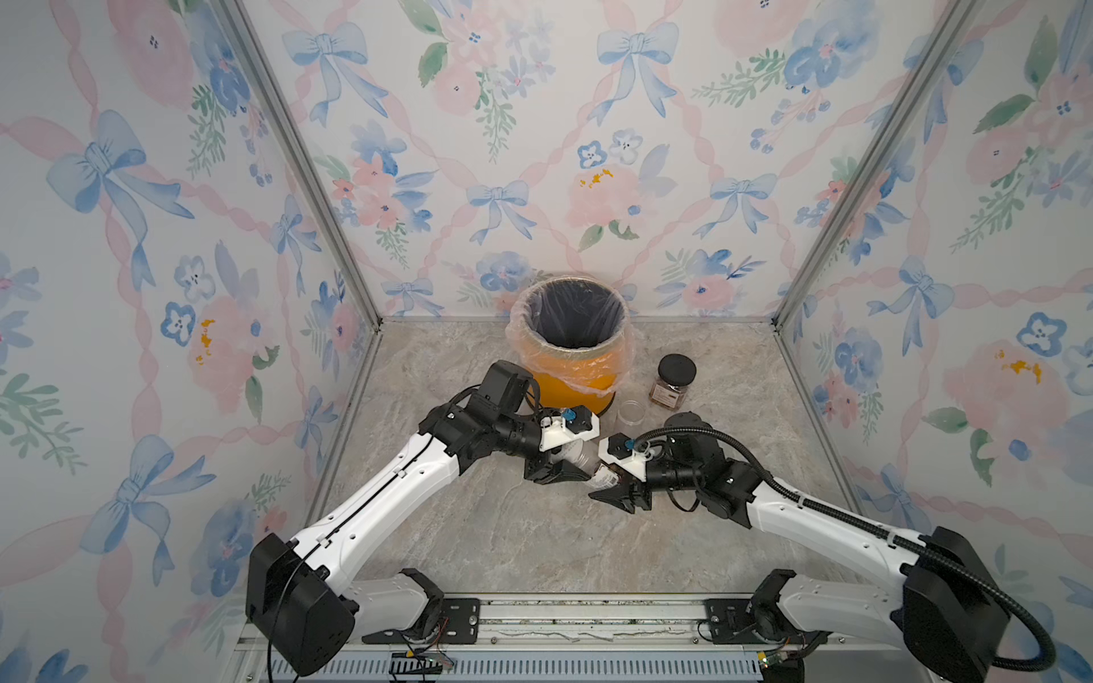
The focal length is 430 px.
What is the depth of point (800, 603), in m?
0.62
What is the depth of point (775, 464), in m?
0.96
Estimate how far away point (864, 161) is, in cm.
90.1
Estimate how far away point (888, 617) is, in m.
0.48
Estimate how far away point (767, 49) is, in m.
0.77
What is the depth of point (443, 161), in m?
0.92
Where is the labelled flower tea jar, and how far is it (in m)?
(677, 369), 0.992 m
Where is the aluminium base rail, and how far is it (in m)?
(681, 637), 0.747 m
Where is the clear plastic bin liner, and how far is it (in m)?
(557, 326), 1.029 m
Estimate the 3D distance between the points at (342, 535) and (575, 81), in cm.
84.9
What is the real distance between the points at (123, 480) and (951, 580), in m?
0.98
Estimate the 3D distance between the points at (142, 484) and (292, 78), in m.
0.73
